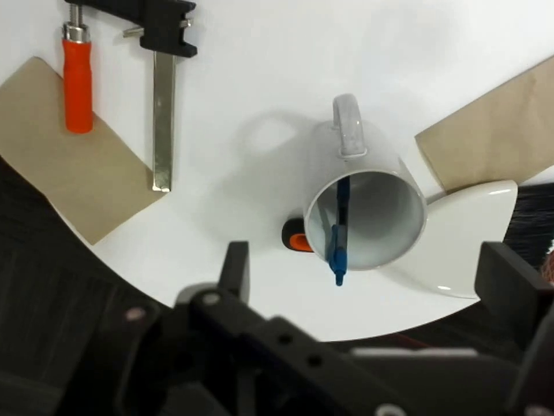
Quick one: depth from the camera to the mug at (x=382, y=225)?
About 14.1 inches
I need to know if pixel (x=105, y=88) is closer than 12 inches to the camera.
No
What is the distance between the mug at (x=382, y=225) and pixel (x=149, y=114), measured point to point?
About 9.2 inches
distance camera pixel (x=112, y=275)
About 56.1 inches
